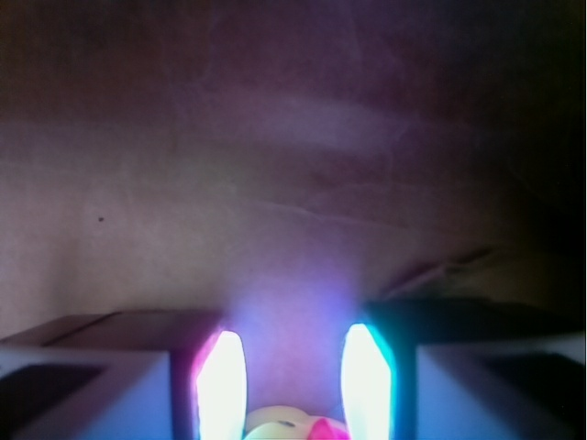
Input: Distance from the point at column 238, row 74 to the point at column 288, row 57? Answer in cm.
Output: They're about 1.4 centimetres apart.
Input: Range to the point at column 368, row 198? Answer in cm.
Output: It's 8.2 centimetres away.
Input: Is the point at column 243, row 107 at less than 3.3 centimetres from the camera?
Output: No.
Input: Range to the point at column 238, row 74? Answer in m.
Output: The depth is 0.080 metres.
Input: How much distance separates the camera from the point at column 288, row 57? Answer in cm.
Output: About 8.0 centimetres from the camera.
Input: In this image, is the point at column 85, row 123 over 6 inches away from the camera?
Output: No.
